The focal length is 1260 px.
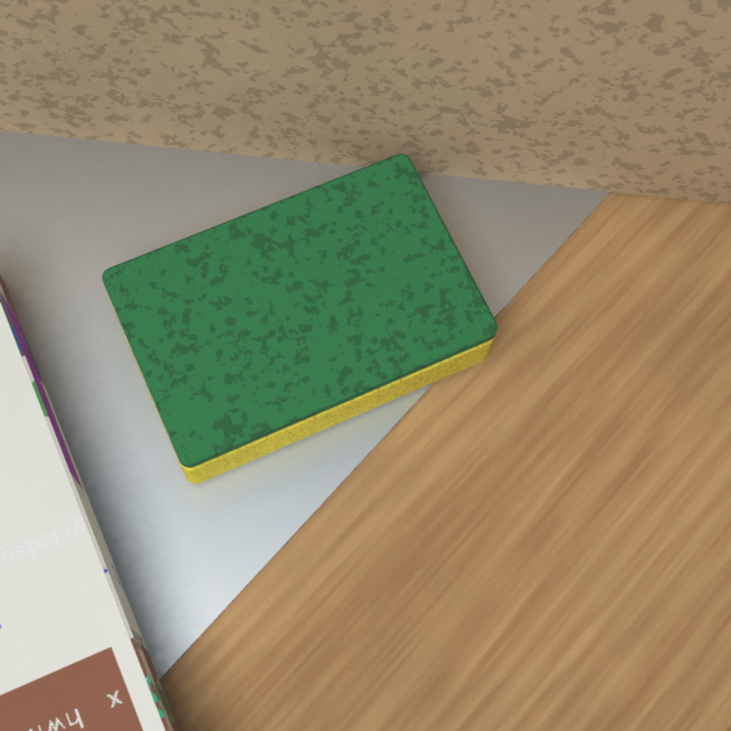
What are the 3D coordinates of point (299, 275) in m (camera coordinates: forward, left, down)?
(0.398, 0.021, -0.028)

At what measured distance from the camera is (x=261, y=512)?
0.400m

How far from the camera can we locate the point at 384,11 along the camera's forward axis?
35.6cm

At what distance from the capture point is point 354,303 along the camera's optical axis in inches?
15.58

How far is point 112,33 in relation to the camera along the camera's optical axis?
37.8 cm

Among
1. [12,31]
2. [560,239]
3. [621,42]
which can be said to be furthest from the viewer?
[560,239]

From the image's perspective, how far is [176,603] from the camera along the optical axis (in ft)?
1.279

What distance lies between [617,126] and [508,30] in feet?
0.202

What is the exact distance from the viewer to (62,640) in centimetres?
35.3

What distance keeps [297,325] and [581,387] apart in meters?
0.099

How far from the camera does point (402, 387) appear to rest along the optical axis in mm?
403

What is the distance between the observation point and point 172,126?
1.404 ft

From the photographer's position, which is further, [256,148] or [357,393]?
[256,148]

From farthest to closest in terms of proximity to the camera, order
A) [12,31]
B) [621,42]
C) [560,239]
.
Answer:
1. [560,239]
2. [12,31]
3. [621,42]

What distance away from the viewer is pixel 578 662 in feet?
1.283

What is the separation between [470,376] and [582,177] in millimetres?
80

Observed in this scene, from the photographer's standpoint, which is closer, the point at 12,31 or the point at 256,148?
the point at 12,31

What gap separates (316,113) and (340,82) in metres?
0.021

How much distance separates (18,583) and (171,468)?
0.215ft

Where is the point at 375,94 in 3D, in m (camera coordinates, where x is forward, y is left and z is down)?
(0.397, -0.003, -0.085)

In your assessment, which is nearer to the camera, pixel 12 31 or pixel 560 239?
pixel 12 31

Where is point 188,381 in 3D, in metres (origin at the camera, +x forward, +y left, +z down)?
(0.385, 0.054, 0.005)

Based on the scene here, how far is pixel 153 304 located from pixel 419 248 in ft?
0.281
